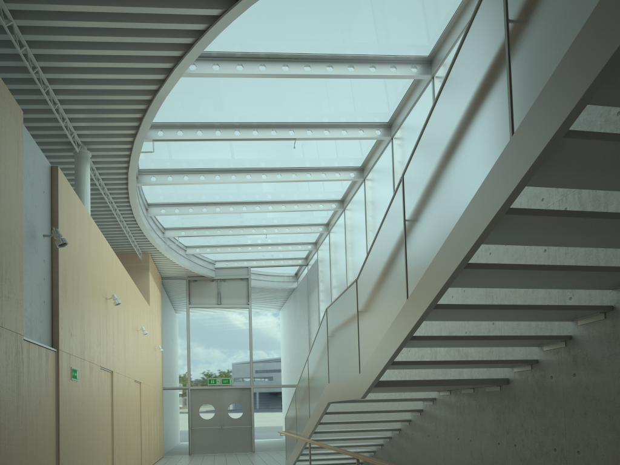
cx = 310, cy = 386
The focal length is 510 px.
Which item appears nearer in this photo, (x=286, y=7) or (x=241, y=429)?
(x=286, y=7)

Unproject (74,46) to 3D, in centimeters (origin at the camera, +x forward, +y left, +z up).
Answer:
(551, 252, 365)

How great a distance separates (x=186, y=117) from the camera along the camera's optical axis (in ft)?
26.2

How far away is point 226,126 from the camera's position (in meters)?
8.31

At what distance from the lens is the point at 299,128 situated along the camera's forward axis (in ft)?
28.1

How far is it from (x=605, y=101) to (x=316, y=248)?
534 inches

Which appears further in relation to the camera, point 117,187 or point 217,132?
point 117,187

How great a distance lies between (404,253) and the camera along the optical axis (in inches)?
156

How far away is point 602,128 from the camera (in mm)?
4009

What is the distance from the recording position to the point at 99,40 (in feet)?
17.8

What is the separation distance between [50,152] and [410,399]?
21.2ft

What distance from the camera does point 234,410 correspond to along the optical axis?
16.6m

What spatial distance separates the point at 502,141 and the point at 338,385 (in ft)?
12.6

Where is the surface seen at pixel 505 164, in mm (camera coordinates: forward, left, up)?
(2542, -968, 1095)

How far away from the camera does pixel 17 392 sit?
4.47 m

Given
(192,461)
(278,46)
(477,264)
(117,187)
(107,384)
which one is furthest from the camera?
(192,461)

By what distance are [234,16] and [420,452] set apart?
19.4 ft

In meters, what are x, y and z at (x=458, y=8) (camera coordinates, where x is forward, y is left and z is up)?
(6.17, -1.78, 4.53)

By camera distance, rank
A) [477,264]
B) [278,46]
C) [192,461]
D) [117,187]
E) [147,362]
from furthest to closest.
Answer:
1. [192,461]
2. [147,362]
3. [117,187]
4. [278,46]
5. [477,264]

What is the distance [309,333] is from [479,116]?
1412 cm

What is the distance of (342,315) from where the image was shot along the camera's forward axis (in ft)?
19.7

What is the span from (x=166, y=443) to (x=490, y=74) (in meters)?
14.9

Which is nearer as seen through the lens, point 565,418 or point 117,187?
point 565,418
